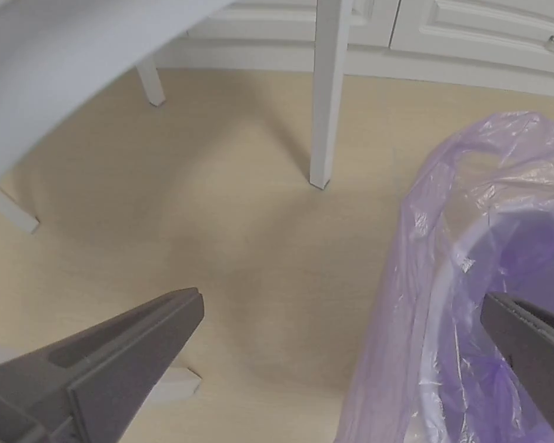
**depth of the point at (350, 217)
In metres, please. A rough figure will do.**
0.45 metres

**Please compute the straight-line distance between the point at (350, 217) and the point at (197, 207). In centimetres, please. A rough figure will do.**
23 centimetres

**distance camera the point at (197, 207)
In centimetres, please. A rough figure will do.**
47 centimetres

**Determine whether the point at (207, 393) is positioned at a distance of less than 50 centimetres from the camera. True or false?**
True

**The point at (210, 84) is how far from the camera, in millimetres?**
593 millimetres

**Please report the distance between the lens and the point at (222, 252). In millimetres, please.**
440 millimetres

